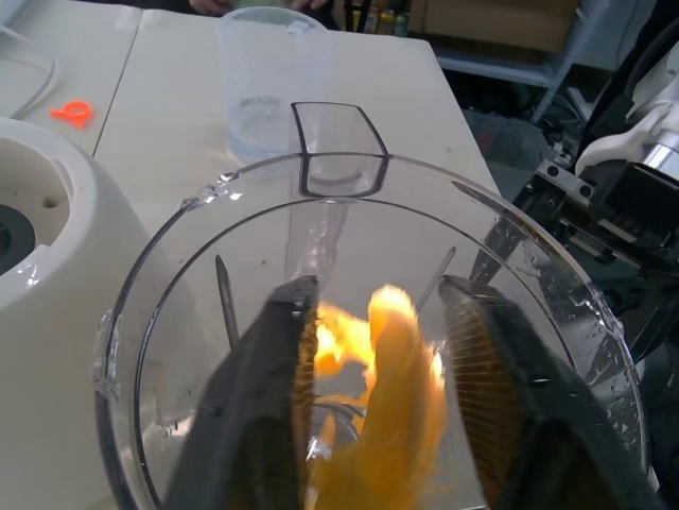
I need the actual distance from point (578, 358) to point (116, 126), not the on-screen one.
About 412 mm.
Which is nearest the camera out of point (116, 126) and point (428, 401)?
Point (428, 401).
depth check: point (578, 358) vs point (558, 374), which is farther
Point (578, 358).
How far is point (662, 176) from me, looking through this camera?
About 165 mm.
Give the depth of point (662, 247) relative to the camera.
About 172 mm.
Is point (65, 181) at less than 200 mm from the camera? Reply YES or NO.
YES.
